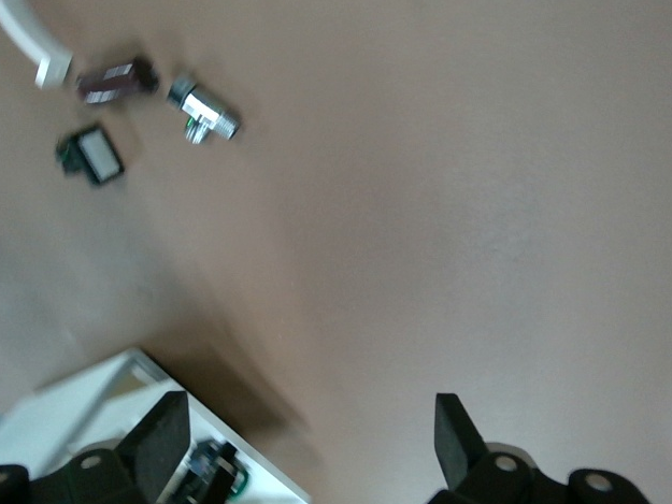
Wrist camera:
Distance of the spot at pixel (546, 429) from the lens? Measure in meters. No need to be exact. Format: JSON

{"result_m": 0.47}

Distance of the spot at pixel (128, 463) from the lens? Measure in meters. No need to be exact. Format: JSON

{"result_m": 0.11}

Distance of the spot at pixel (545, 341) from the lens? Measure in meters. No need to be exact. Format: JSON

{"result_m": 0.40}

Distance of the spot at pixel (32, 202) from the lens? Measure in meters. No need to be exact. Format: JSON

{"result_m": 0.47}

